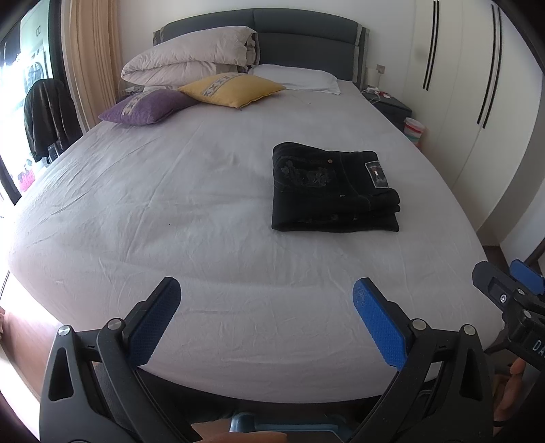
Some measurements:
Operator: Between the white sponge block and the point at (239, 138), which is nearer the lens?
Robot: Not in the image
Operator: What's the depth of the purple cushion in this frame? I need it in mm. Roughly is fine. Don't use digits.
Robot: Seven hundred forty-seven millimetres
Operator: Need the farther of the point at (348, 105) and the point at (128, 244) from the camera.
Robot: The point at (348, 105)
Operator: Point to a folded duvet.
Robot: (191, 63)
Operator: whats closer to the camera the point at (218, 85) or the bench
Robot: Can't see any bench
